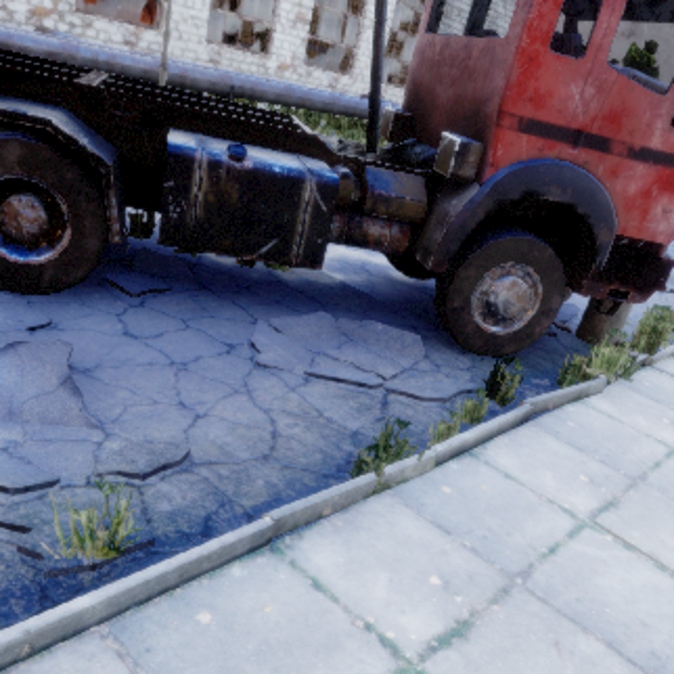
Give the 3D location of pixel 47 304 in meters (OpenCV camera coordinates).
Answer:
(-2.44, -0.24, 5.78)

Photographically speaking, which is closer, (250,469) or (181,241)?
(250,469)

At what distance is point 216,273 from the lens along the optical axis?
7535 mm

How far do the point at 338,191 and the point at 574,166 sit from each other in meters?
2.16

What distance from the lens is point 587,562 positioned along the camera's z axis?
13.1 feet

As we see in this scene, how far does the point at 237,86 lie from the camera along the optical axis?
19.5 m

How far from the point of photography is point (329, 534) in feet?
12.2

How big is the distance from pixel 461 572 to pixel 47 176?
14.0 feet

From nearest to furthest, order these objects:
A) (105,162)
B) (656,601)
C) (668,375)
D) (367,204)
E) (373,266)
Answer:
(656,601) → (105,162) → (367,204) → (668,375) → (373,266)

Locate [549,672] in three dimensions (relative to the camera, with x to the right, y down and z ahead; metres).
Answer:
(1.04, 1.64, 3.07)

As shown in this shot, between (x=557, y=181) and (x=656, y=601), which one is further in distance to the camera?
(x=557, y=181)

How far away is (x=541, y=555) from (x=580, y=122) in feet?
12.6

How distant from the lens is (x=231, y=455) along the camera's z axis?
4248 millimetres

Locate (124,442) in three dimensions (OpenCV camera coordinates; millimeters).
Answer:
(-1308, 673, 4127)

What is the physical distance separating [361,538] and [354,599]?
498mm

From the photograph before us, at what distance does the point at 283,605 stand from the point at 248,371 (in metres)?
2.55

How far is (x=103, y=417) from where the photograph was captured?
14.2 ft

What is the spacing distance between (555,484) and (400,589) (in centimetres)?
190

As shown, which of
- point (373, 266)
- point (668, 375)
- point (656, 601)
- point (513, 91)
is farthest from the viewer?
point (373, 266)

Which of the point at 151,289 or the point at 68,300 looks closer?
the point at 68,300

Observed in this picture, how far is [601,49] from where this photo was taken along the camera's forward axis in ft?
18.9

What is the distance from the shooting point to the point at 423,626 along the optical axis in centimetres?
319

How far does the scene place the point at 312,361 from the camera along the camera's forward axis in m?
5.90
